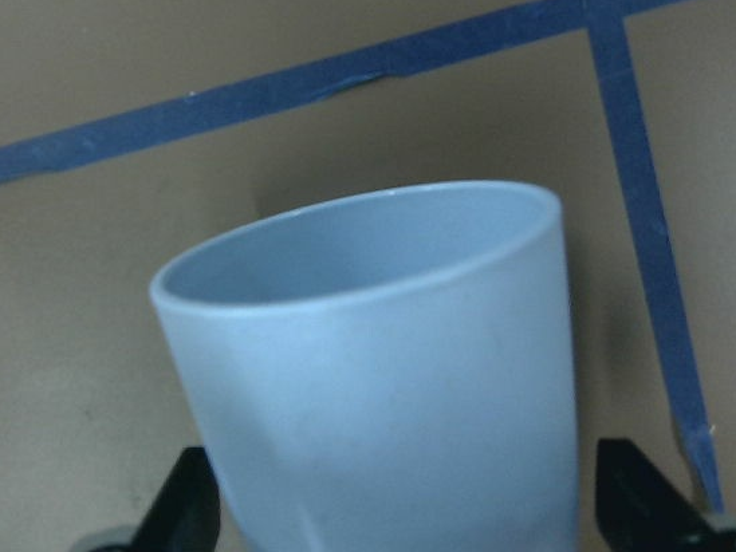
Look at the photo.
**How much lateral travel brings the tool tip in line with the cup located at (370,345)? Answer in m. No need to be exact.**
left by 0.01 metres

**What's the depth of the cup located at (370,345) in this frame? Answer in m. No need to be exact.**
0.10 metres

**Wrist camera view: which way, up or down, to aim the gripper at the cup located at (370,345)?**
up

